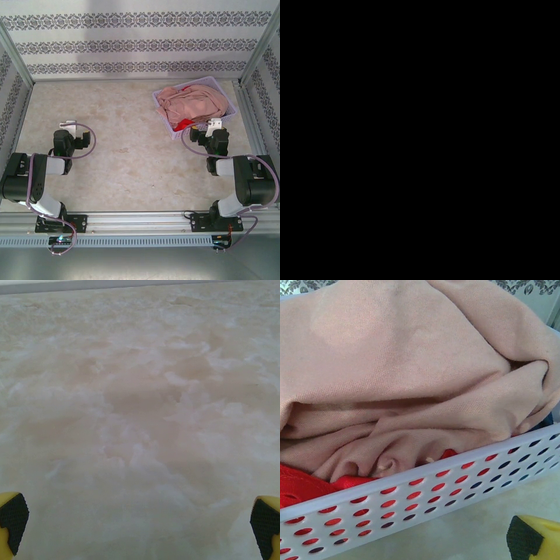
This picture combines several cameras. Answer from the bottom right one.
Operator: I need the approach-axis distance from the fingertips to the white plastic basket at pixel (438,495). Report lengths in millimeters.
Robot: 48 millimeters in the pointing direction.
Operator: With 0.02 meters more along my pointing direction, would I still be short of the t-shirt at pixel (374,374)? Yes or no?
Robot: Yes.
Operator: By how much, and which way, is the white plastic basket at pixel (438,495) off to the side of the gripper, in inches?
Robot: 1.2 inches to the right, approximately.
